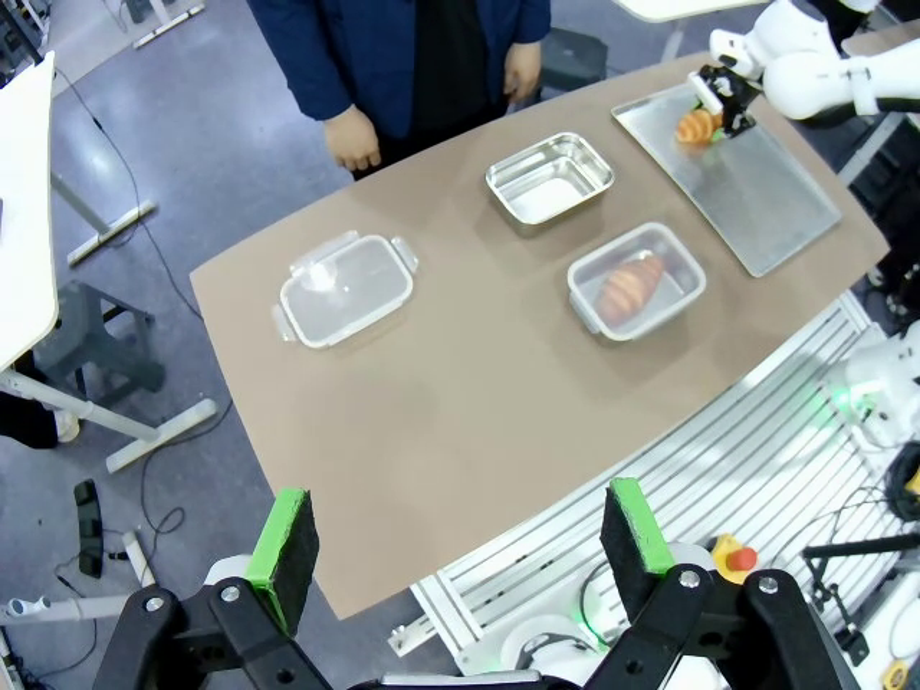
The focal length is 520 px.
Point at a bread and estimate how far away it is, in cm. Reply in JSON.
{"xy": [630, 286], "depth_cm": 72.1}
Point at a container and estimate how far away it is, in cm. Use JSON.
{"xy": [682, 283], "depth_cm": 73.9}
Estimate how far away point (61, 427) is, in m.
1.55
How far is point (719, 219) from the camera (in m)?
0.80
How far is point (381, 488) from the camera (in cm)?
67.3
